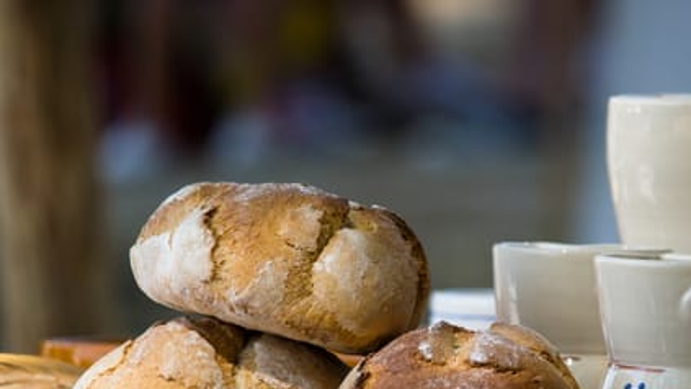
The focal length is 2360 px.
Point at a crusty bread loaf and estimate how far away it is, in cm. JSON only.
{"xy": [285, 262], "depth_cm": 109.3}
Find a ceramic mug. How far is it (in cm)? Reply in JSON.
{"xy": [690, 381], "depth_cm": 107.2}
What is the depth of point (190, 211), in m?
1.118
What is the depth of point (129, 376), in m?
1.118
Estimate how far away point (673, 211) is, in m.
1.247
